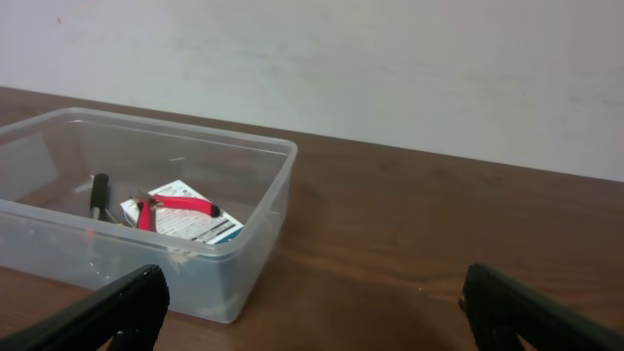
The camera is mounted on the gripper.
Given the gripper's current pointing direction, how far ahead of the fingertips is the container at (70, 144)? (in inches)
12.1 inches
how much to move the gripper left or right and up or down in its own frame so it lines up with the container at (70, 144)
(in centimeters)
left by 30.8 centimeters, down by 6.1 centimeters
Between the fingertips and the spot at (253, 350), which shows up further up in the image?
the fingertips
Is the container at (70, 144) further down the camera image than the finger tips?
no
